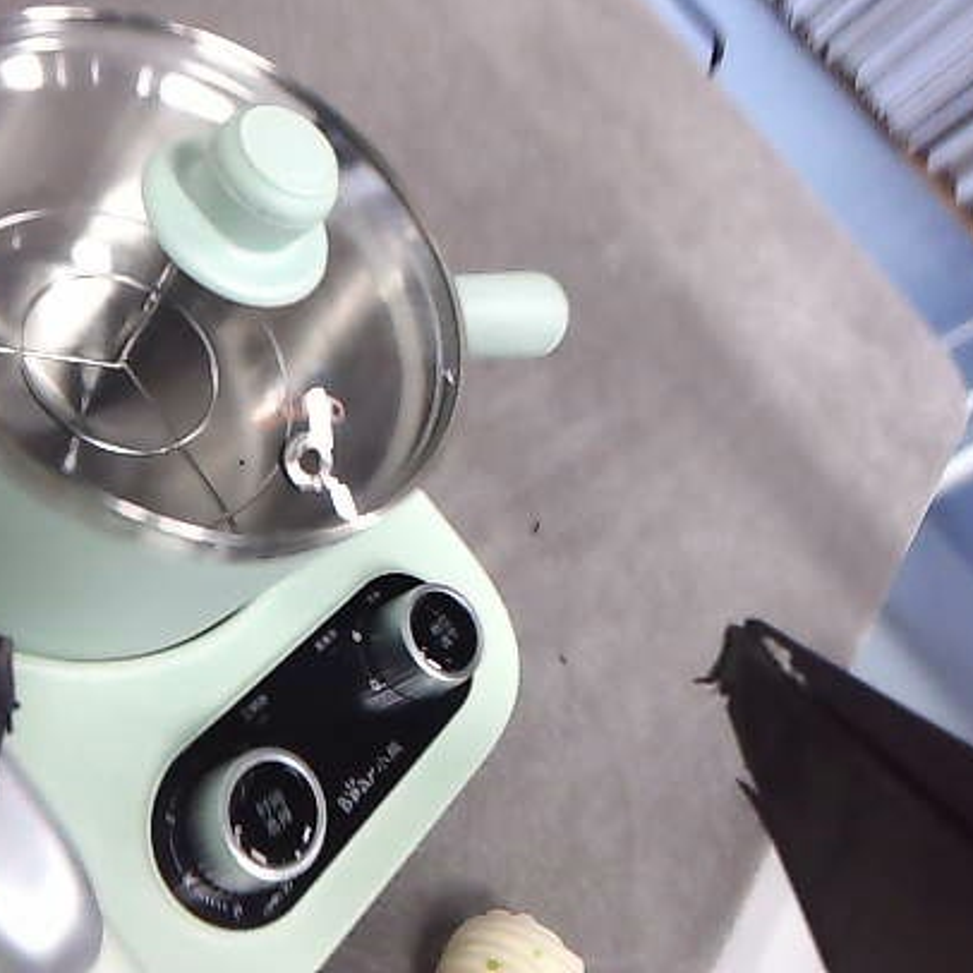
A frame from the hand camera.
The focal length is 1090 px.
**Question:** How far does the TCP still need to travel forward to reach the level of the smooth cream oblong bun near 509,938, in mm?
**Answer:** Roughly 174 millimeters ahead of the tips.

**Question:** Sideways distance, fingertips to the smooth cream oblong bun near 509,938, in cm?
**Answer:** Close to 4.5 centimeters to the right.

